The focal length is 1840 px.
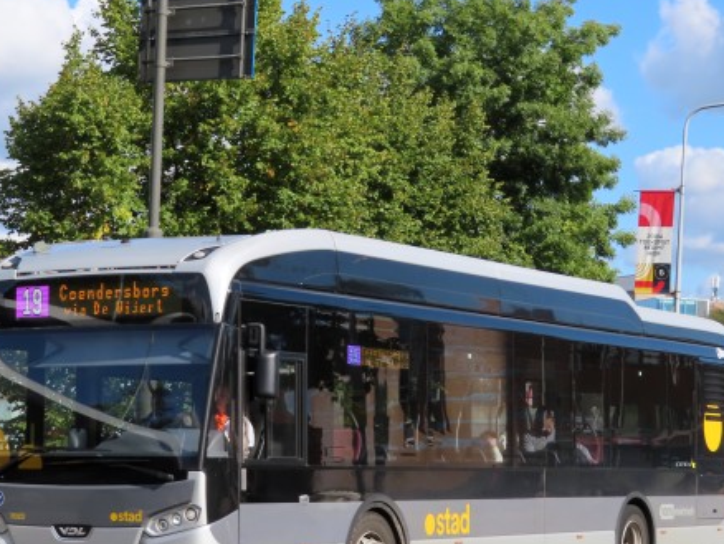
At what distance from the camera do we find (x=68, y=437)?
1457 cm

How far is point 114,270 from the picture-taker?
48.9 ft

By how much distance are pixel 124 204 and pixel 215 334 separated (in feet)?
68.1

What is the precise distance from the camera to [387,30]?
2402 inches

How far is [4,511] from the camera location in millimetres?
14801

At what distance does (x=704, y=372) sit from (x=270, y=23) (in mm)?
17471

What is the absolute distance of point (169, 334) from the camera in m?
14.5

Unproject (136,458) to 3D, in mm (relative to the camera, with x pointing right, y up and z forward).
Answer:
(-1766, -1462, 14338)

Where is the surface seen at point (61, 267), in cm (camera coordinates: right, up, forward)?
(-248, 4, 1516)

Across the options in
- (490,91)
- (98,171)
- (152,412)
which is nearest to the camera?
(152,412)

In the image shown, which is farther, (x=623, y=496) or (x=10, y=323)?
(x=623, y=496)

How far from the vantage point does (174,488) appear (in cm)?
1424

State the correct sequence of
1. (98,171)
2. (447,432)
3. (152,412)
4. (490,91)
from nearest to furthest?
(152,412), (447,432), (98,171), (490,91)

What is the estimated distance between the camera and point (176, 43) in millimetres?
23845

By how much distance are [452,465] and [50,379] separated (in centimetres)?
452

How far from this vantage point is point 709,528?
2333 centimetres

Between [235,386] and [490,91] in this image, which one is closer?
[235,386]

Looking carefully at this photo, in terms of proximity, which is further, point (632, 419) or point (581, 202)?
point (581, 202)

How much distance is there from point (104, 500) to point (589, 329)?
785 cm

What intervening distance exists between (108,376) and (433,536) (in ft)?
13.4

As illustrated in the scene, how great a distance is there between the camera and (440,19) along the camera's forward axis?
6111 cm

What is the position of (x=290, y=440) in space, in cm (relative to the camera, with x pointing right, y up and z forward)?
(-60, -140, 1529)

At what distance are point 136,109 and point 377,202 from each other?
33.5 feet
